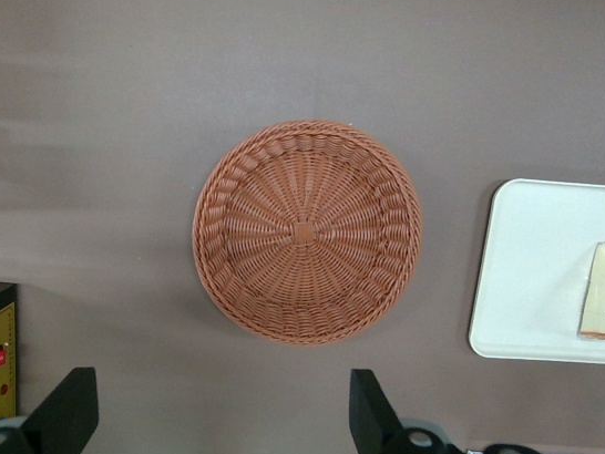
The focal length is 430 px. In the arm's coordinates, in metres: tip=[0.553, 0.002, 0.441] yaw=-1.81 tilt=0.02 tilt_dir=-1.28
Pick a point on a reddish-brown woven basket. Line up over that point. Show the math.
Reddish-brown woven basket: pixel (306, 231)
Going straight down, the gripper lands at: (242, 227)
Gap right in the picture ≈ 0.087 m
Gap up in the picture ≈ -0.008 m
Picture right, in the arm's axes = (cos(yaw), sin(yaw)) = (cos(-1.81), sin(-1.81)) = (-0.237, -0.972)
Picture up, in the arm's axes = (-sin(yaw), cos(yaw)) = (0.972, -0.237)
Move = gap right × picture right + gap up × picture up = 0.087 × (-0.237, -0.972) + (-0.008) × (0.972, -0.237) = (-0.028, -0.083) m
New position = tip + move = (0.553, 0.002) + (-0.028, -0.083) = (0.525, -0.081) m
Distance to move = √((-0.028)² + (-0.083)²) = 0.088 m
Lined up before moving (within 0.02 m)? 0.088 ≥ 0.02, so no
